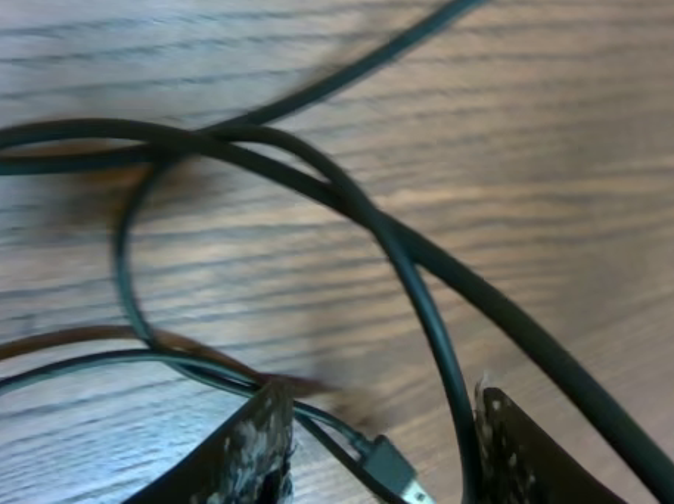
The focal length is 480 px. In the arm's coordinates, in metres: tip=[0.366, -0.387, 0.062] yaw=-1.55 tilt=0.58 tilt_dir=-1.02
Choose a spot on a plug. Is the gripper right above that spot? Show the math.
Plug: pixel (384, 462)
Going straight down, the gripper lands at: (283, 313)
Gap right in the image ≈ 0.034 m
Gap up in the image ≈ -0.059 m
Image right, in the arm's axes = (cos(yaw), sin(yaw)) = (cos(-1.55), sin(-1.55)) = (0.021, -1.000)
Image up, in the arm's axes = (-sin(yaw), cos(yaw)) = (1.000, 0.021)
Move = gap right × image right + gap up × image up = 0.034 × (0.021, -1.000) + (-0.059) × (1.000, 0.021) = (-0.058, -0.035) m
Goal = tip + move = (0.366, -0.387) + (-0.058, -0.035) = (0.308, -0.422) m
Length of the move = √((-0.058)² + (-0.035)²) = 0.068 m
Lined up (within 0.02 m)? 0.068 ≥ 0.02, so no
